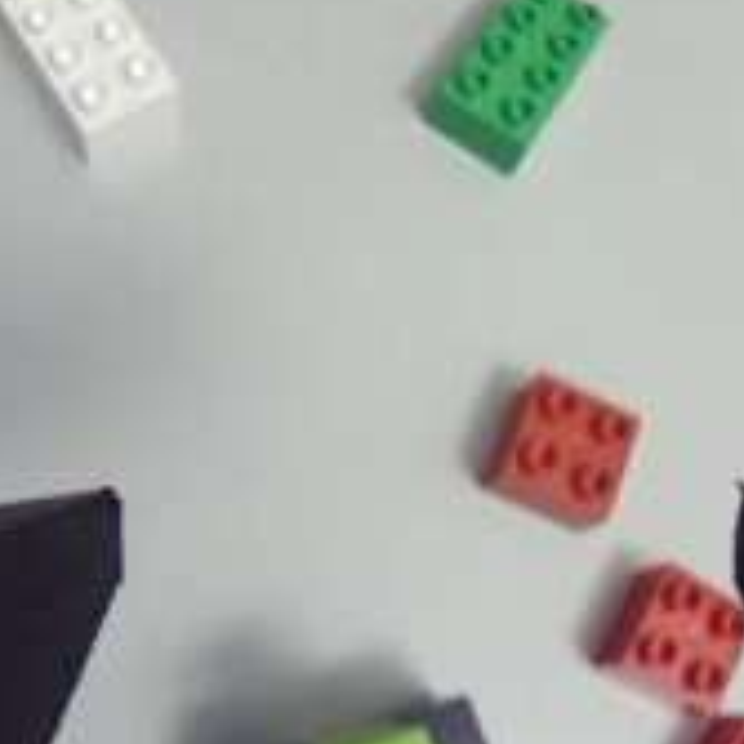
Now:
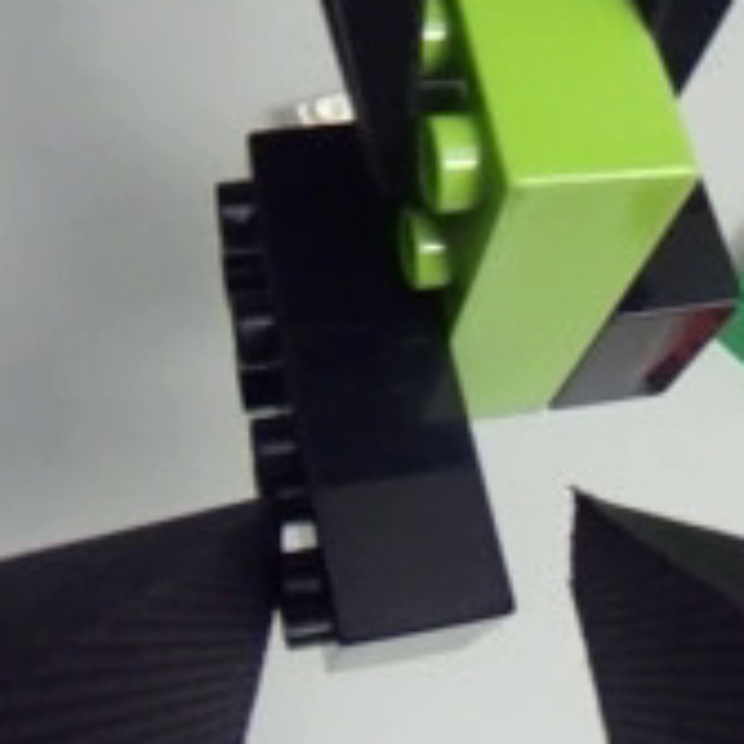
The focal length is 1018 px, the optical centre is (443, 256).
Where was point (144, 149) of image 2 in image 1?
out of view
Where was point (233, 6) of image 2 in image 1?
out of view
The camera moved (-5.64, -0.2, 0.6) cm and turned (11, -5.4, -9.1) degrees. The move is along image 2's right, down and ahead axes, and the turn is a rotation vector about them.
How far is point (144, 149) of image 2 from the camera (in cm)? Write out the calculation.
Same point in image 1: out of view, so can't triangulate
Depth by eye ≈ 29.5 cm
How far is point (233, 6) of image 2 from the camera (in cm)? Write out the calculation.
Same point in image 1: out of view, so can't triangulate
Depth by eye ≈ 33.4 cm
